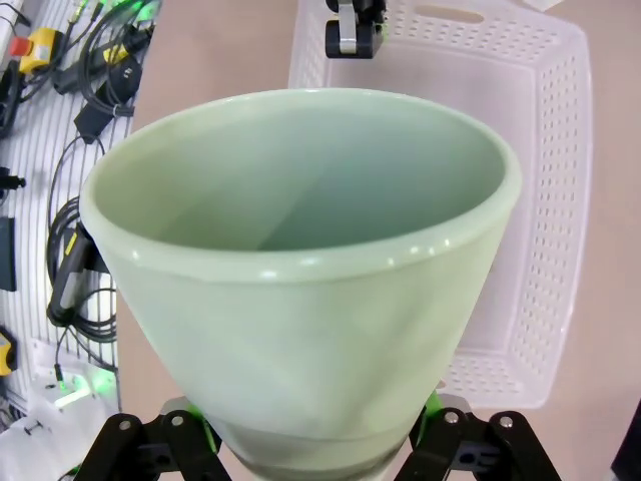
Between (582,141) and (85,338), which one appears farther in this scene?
(85,338)

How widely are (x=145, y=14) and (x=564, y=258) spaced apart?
2.053ft

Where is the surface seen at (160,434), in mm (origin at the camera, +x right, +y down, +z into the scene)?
(-46, 51, 87)

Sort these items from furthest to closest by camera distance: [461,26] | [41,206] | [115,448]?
[41,206] > [461,26] > [115,448]

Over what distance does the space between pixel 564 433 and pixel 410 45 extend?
412 mm

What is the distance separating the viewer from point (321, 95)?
0.343 feet

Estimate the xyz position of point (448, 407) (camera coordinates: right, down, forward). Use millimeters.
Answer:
(38, 46, 99)

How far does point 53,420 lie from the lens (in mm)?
413

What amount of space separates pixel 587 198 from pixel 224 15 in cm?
35.6

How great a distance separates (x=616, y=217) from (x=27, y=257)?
0.893 m

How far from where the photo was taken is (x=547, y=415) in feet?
0.949

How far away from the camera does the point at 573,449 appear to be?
28.7 centimetres

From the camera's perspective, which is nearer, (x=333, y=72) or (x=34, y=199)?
(x=333, y=72)

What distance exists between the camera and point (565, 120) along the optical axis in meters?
0.221

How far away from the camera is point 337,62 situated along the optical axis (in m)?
0.289

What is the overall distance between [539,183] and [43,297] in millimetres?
773

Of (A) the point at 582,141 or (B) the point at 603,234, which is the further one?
(B) the point at 603,234

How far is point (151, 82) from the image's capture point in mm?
315

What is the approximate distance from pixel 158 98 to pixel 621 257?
482mm

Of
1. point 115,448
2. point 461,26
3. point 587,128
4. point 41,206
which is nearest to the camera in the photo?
point 115,448

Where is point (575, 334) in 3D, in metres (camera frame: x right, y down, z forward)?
(0.238, 0.075, 0.279)

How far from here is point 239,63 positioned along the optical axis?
301 millimetres

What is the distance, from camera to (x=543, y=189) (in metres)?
0.262
